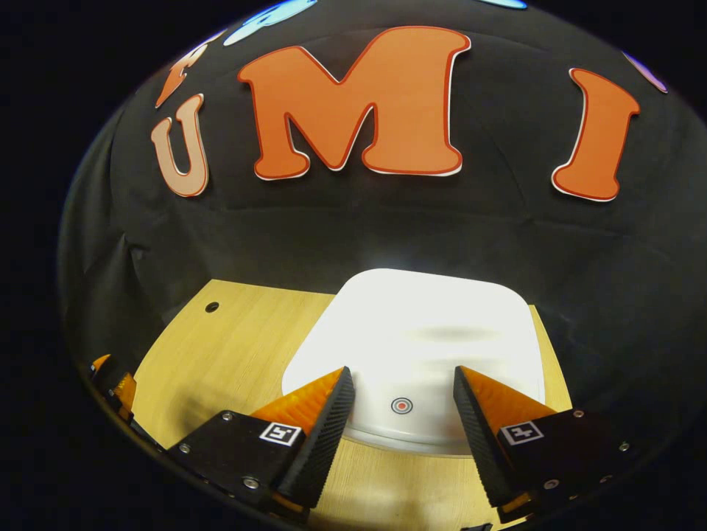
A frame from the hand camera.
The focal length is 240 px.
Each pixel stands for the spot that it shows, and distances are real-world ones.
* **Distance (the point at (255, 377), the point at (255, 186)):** 43.0 centimetres.
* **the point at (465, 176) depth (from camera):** 29.2 centimetres.
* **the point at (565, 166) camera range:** 21.3 centimetres.
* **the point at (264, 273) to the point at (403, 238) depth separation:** 23.0 centimetres.
